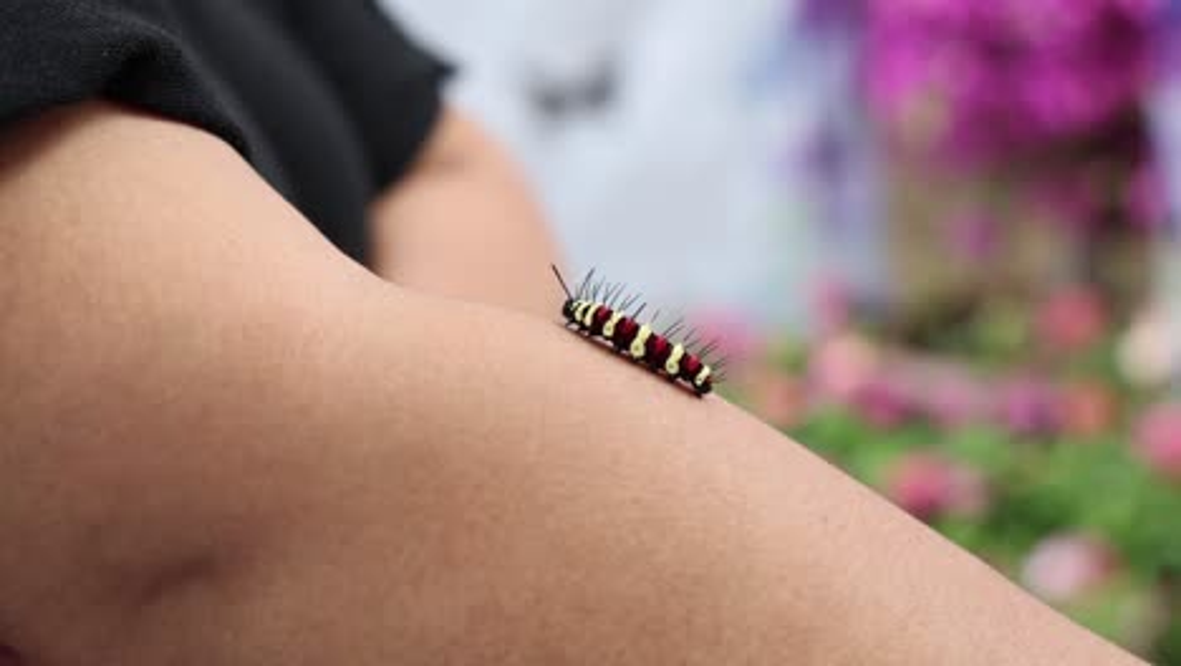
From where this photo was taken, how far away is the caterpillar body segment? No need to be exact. It's 460 millimetres away.
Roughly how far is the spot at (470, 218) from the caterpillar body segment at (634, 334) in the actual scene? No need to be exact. The distance is about 194 millimetres.
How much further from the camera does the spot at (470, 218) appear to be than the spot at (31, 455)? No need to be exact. It's 222 millimetres deeper.
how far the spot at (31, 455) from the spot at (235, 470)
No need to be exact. Approximately 38 millimetres.
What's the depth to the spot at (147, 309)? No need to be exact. Estimated at 425 millimetres.
